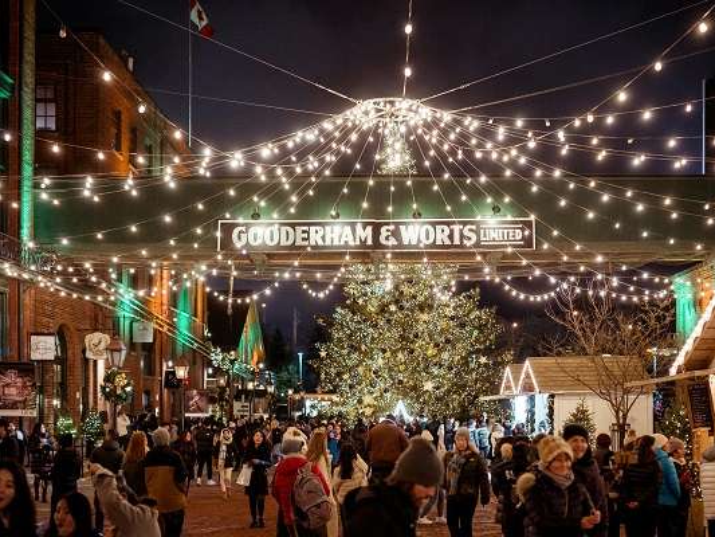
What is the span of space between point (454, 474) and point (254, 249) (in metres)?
16.8

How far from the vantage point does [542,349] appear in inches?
2435

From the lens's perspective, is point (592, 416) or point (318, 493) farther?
point (592, 416)

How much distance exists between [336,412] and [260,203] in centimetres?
1640

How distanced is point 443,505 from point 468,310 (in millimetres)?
23458

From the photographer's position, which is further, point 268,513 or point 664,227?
point 664,227

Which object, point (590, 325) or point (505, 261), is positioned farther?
point (590, 325)

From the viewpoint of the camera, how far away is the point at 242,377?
7190cm

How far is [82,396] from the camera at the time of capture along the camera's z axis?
136 ft

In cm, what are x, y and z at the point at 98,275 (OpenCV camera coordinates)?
(-858, 24, 4208)

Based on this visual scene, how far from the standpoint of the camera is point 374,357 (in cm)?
4413

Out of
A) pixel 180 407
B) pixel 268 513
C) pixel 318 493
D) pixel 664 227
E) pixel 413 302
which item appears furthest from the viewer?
pixel 180 407

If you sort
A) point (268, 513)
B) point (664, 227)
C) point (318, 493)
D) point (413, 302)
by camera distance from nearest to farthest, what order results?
point (318, 493) < point (268, 513) < point (664, 227) < point (413, 302)

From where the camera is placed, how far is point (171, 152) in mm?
55168

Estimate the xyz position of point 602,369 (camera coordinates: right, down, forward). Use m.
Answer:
(6.81, 2.81, 34.75)

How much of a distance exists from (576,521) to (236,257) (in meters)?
23.7

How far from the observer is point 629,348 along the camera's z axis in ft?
136

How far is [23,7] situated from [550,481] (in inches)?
1145

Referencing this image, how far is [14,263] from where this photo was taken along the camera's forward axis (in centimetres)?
3213

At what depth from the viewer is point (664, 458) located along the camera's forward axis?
13159mm

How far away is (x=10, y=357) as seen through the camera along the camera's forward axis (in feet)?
110

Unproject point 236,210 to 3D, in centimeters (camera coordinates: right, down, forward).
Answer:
(-307, -148, 3216)

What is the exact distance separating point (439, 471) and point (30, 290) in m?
30.9
